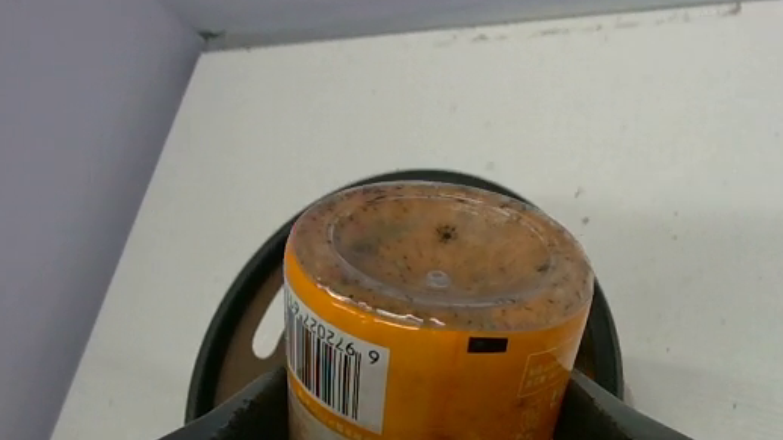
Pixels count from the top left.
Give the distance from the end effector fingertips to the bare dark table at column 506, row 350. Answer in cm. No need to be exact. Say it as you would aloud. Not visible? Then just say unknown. unknown
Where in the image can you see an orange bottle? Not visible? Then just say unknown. column 427, row 404
